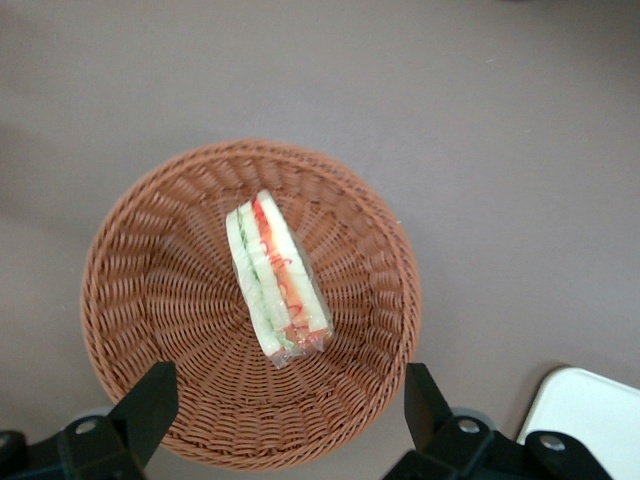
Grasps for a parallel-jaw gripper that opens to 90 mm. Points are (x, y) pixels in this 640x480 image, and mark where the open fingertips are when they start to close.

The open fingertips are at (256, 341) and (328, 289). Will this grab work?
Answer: Yes

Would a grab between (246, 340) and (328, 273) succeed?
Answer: Yes

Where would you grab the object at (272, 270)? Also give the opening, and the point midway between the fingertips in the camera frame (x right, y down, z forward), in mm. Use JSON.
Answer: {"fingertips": [[241, 310], [315, 269]], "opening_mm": 64, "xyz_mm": [-33, 33, 288]}

